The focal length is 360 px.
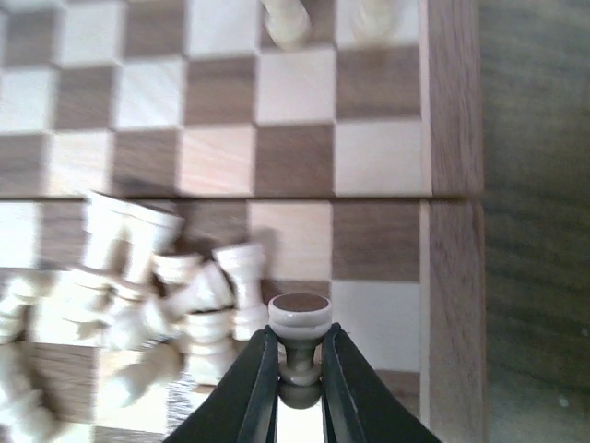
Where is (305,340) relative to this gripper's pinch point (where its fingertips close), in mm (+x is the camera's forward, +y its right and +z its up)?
(-10, 1, 6)

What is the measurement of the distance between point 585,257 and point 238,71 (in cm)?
15.5

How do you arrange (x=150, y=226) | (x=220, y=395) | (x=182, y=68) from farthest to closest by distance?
(x=182, y=68) → (x=150, y=226) → (x=220, y=395)

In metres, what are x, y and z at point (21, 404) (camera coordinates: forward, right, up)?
(0.134, -0.102, -0.069)

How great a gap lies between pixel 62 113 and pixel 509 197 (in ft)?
0.629

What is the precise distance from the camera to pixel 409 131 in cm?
12.9

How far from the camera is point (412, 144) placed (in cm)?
12.8

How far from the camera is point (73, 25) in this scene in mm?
158

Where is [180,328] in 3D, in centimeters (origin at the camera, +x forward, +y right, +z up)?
(11.9, -3.8, -3.5)

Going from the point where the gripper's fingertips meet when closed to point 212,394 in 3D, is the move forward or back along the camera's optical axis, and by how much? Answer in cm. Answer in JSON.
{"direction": "back", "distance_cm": 3.5}

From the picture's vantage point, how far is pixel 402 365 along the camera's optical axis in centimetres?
12.2

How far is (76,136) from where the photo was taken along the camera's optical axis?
0.497 ft

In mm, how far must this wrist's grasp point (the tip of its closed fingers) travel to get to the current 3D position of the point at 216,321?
36

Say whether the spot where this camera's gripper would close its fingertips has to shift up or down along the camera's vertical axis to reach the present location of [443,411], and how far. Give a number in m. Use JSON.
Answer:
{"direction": "down", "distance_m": 0.029}

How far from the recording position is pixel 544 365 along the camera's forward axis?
13.7 cm

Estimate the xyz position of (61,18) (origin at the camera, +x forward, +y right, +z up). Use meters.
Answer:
(0.159, -0.104, 0.091)

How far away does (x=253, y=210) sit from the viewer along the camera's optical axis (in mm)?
135

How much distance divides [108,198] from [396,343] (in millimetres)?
114

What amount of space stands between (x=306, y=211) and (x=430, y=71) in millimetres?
68

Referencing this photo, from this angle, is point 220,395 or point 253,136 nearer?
point 220,395

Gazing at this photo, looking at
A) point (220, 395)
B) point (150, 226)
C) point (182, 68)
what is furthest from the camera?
point (182, 68)

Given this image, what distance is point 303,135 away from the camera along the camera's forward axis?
135 millimetres

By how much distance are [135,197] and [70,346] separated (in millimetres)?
66

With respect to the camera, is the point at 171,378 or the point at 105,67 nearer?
the point at 171,378

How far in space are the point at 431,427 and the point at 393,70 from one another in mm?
126

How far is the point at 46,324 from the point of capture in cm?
14.6

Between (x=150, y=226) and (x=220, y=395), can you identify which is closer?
(x=220, y=395)
